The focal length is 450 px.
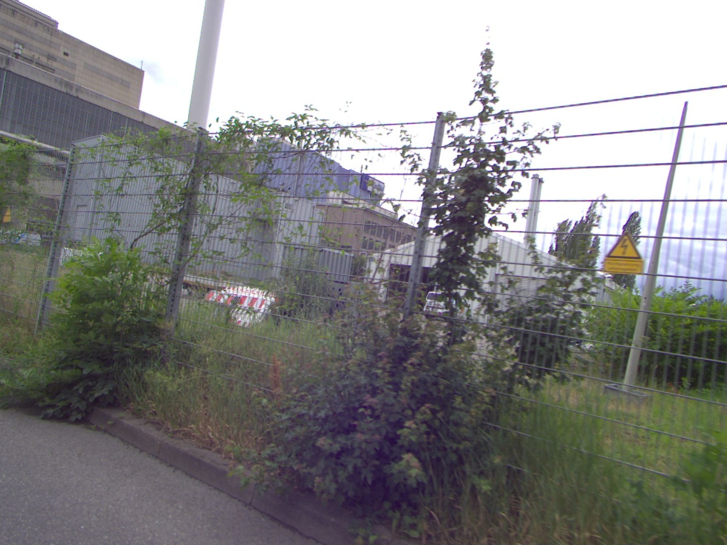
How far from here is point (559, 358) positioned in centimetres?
278

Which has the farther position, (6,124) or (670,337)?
(6,124)

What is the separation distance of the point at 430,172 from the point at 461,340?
1.14 meters

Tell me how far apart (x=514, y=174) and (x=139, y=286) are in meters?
3.68

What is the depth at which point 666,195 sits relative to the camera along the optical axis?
246 cm

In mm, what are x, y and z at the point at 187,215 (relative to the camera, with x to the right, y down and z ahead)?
(-1748, -547, 4449)

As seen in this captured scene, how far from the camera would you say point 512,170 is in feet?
9.80

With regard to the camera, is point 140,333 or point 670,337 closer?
point 140,333

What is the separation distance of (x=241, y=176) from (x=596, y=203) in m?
2.79

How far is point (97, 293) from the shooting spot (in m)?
3.86

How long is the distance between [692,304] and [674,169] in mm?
11284

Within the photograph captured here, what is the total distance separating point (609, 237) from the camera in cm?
268

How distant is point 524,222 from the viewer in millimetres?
2976

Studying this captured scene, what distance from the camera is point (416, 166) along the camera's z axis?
10.0 feet

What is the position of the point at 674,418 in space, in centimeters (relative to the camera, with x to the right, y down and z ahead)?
(445, 201, 643)

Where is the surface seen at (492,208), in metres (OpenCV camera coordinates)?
(0.90, -0.43, 3.16)

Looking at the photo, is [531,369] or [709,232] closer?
[709,232]

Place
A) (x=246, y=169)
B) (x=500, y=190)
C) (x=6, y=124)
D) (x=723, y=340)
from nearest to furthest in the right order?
(x=500, y=190) < (x=246, y=169) < (x=723, y=340) < (x=6, y=124)

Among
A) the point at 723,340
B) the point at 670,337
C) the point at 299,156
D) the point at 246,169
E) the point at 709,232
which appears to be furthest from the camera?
the point at 723,340

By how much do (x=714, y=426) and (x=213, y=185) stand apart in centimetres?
674

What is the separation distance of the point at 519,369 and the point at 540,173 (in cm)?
128

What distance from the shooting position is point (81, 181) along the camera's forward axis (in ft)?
18.5

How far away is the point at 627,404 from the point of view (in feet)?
24.9
